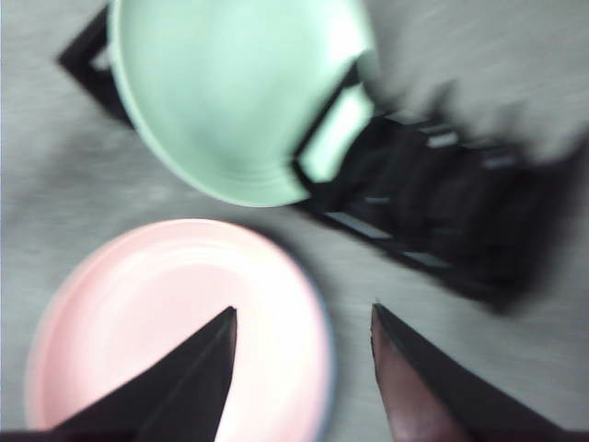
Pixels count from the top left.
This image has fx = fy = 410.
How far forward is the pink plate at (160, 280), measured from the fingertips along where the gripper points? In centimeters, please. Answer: 19.3
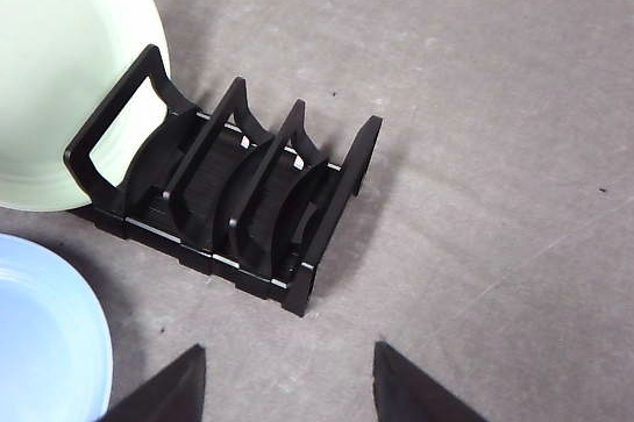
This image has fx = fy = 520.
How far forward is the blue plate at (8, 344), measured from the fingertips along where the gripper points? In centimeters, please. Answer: 18.0
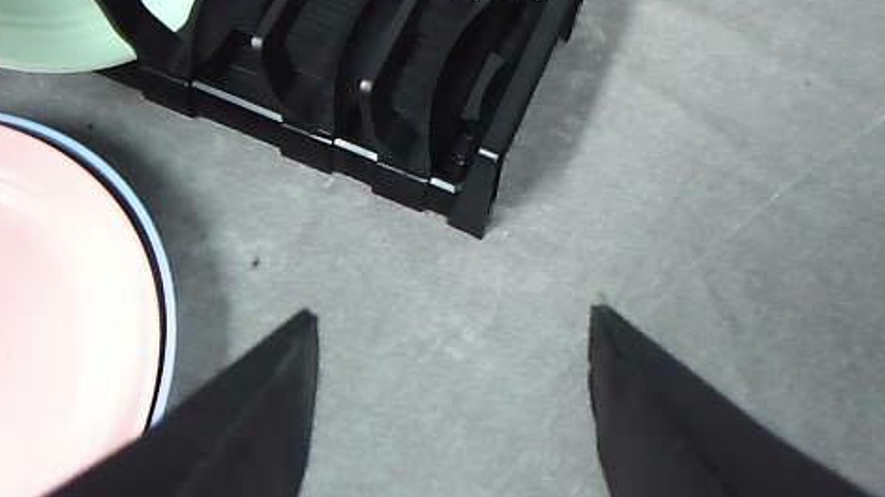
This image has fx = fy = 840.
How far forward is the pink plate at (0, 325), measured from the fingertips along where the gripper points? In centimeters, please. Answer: 17.4
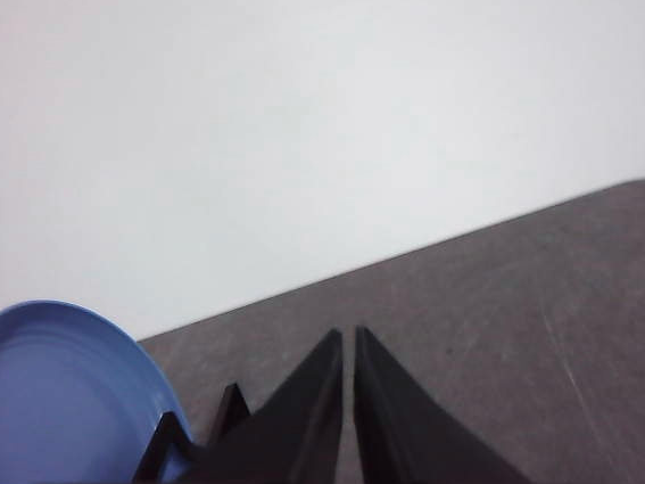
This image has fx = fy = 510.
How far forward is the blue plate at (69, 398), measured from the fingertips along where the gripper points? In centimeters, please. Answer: 19.8
